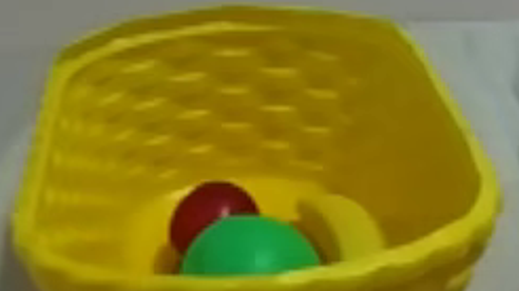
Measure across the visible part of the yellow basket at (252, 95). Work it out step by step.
Real size ≈ 17.8 cm
Edge pixels: (13, 218), (492, 229)
Apparent size = √((492 − 13)² + (229 − 218)²) = 479 px
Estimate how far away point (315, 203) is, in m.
0.424
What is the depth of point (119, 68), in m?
0.448
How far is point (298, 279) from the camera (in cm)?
25.9
